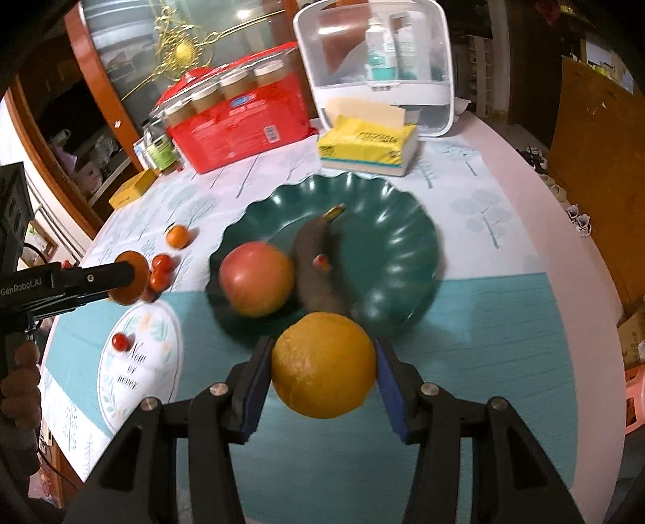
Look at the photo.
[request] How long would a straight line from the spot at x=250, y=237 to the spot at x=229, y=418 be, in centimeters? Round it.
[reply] 25
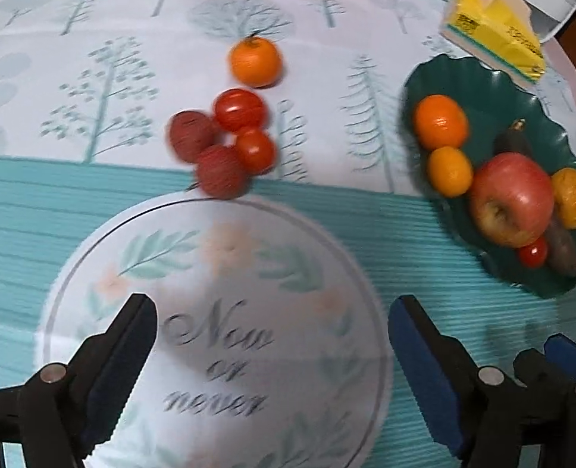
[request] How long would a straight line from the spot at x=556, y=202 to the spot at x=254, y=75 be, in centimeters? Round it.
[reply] 28
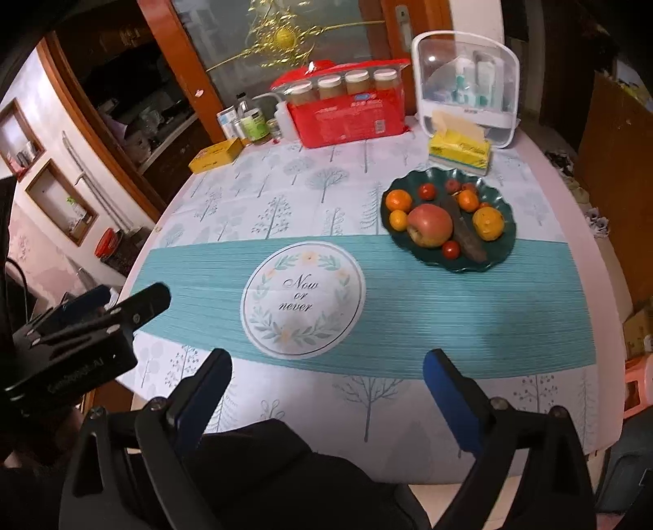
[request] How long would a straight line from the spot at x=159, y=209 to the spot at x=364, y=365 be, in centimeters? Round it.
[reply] 153
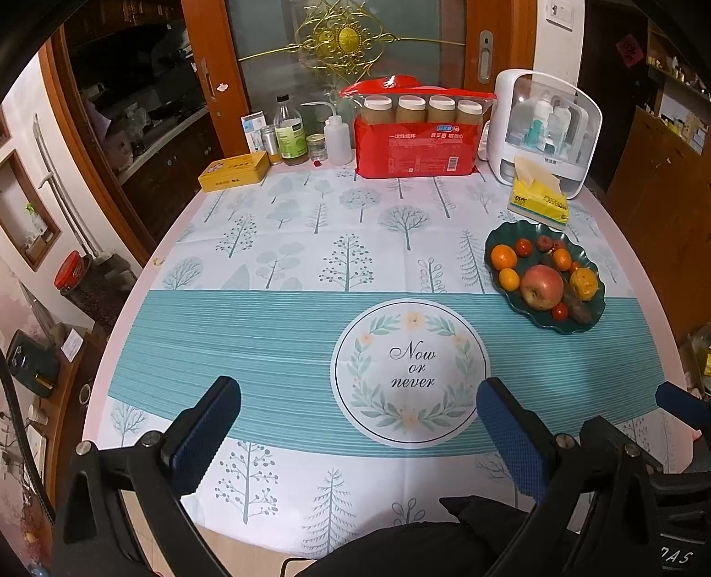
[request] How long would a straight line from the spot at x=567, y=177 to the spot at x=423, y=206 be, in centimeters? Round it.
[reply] 38
